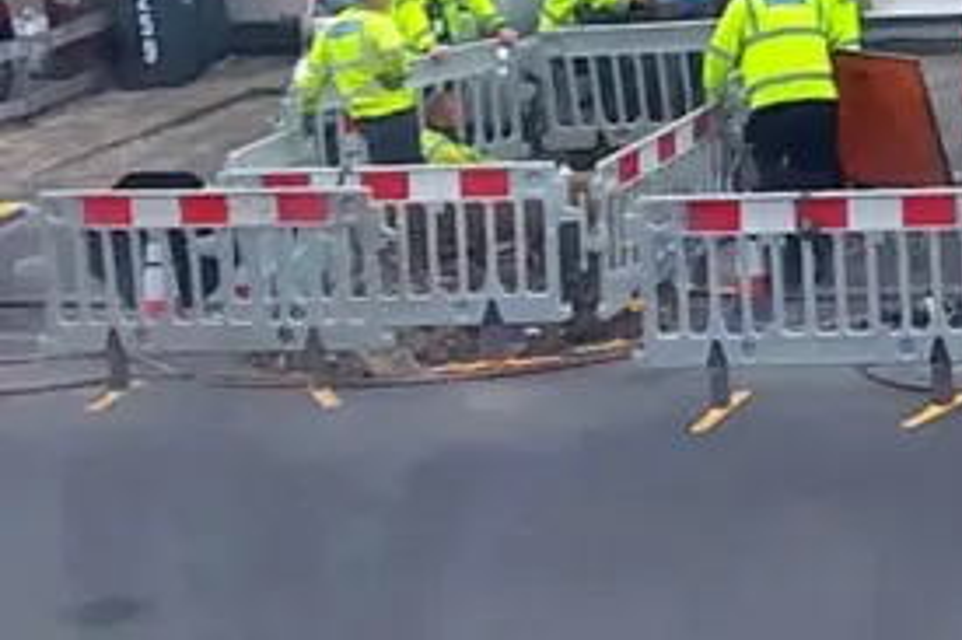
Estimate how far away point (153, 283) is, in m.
14.188
